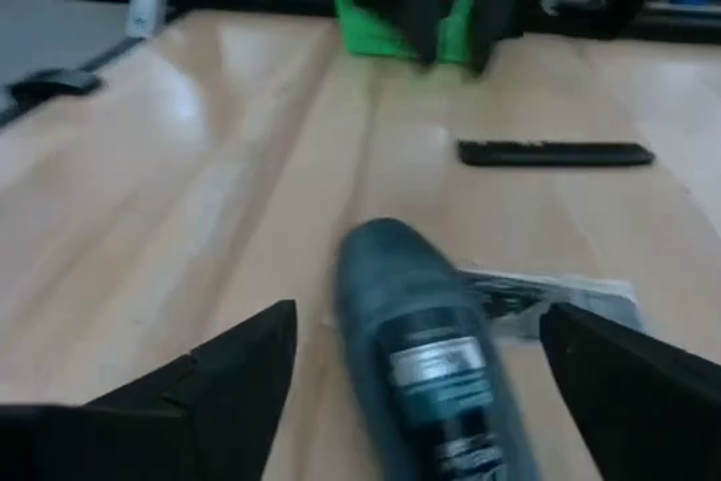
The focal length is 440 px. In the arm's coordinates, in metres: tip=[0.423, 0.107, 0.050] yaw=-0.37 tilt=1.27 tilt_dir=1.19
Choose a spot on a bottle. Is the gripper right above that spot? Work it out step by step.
Bottle: at (421, 348)
Where the gripper would land: (417, 334)
Offset right in the image: about 0.001 m
Offset up in the image: about -0.004 m
Image right, in the arm's axes = (cos(yaw), sin(yaw)) = (cos(-0.37), sin(-0.37)) = (0.932, -0.362)
Image up, in the arm's axes = (-sin(yaw), cos(yaw)) = (0.362, 0.932)
Move = offset right * image right + offset up * image up = 0.001 * (0.932, -0.362) + (-0.004) * (0.362, 0.932) = (-0.001, -0.004) m
Goal = tip + move = (0.423, 0.107) + (-0.001, -0.004) = (0.422, 0.103) m
Length of the move = sqrt((-0.001)^2 + (-0.004)^2) = 0.004 m
Lined up (within 0.02 m)? 0.004 < 0.02, so yes
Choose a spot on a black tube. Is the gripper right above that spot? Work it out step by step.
Black tube: at (554, 154)
Where the gripper would land: (417, 334)
Offset right in the image: about 0.101 m
Offset up in the image: about 0.172 m
Image right, in the arm's axes = (cos(yaw), sin(yaw)) = (cos(-0.37), sin(-0.37)) = (0.932, -0.362)
Image up, in the arm's axes = (-sin(yaw), cos(yaw)) = (0.362, 0.932)
Move = offset right * image right + offset up * image up = 0.101 * (0.932, -0.362) + 0.172 * (0.362, 0.932) = (0.156, 0.124) m
Goal = tip + move = (0.423, 0.107) + (0.156, 0.124) = (0.579, 0.231) m
Length of the move = sqrt(0.156^2 + 0.124^2) = 0.199 m
Lined up (within 0.02 m)? 0.199 >= 0.02, so no
